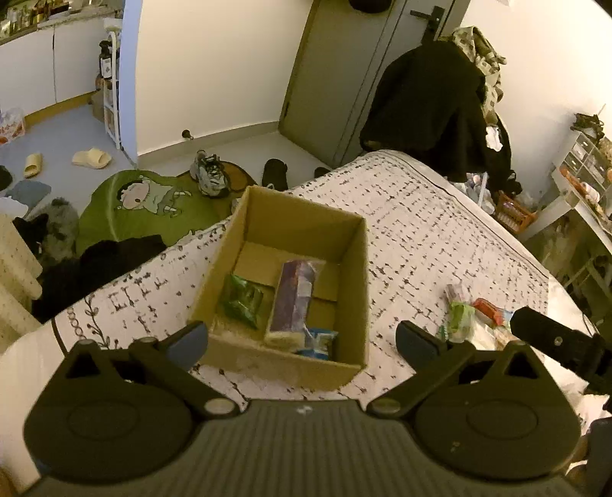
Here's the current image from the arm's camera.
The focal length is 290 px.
Please tell me the depth of the purple packet at (x=292, y=294) as seen from the camera.

0.325 m

Which one is more in the foreground, the blue packet at (x=319, y=342) or the green rug at (x=145, y=206)?

the blue packet

How far apart, point to point, are the green packet at (x=241, y=299) and the purple packet at (x=292, y=294)?

0.059 m

How far from the open cardboard box at (x=356, y=268) is the blue packet at (x=319, y=342)?

0.094 m

The green packet at (x=241, y=299) is how far from the camera?

0.307 m

Am I right that the point at (x=371, y=241) is closer to the camera than the point at (x=137, y=321), or not? Return a boolean.

false

Where along the depth axis is the open cardboard box at (x=356, y=268), counting from the camera?

0.324 m

Which of the point at (x=395, y=159) and the point at (x=239, y=315) is the camera farther from?

the point at (x=395, y=159)

